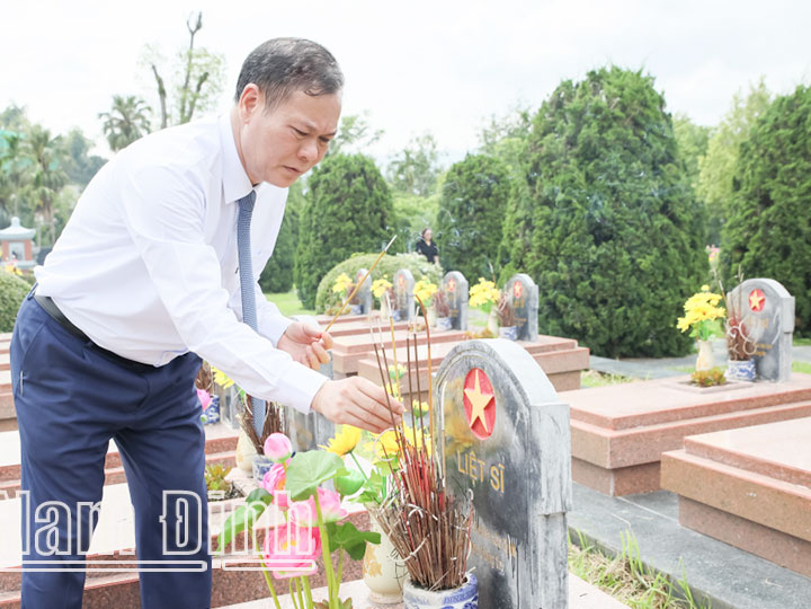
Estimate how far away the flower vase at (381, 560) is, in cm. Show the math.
Edges: (373, 516), (373, 603)
Actual size ≈ 23.8 cm
Size in the image = 603 − 516 = 87 px
Focal length ≈ 750 px
Depth = focal length × actual size ÷ size in the image = 750 × 23.8 ÷ 87 = 205.2 cm
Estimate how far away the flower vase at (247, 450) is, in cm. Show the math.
Edges: (247, 433), (241, 471)
Actual size ≈ 16.6 cm
Size in the image = √((247 − 241)² + (471 − 433)²) = 38 px
Depth = focal length × actual size ÷ size in the image = 750 × 16.6 ÷ 38 = 327.6 cm
